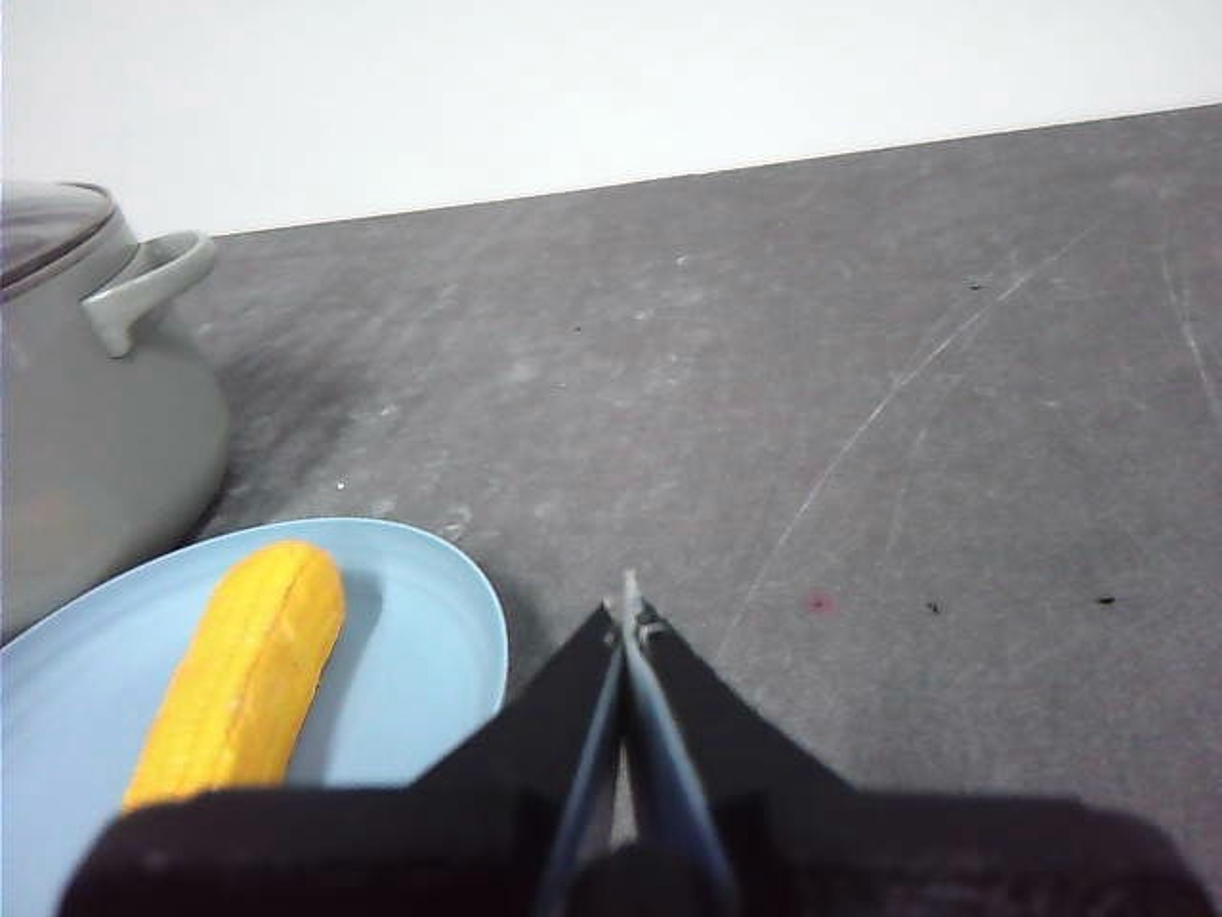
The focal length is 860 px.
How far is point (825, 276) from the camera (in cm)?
51.5
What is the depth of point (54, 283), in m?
0.313
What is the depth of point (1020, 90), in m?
0.655
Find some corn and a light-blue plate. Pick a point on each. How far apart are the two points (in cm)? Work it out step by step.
Corn: at (243, 682), depth ~ 25.5 cm
Light-blue plate: at (413, 679), depth ~ 29.3 cm
Difference across the image ~ 4.2 cm
Depth difference = 29.3 - 25.5 = 3.8 cm
Straight-line distance = sqrt(difference across the image**2 + depth difference**2) = sqrt(4.2**2 + 3.8**2) = 5.7 cm
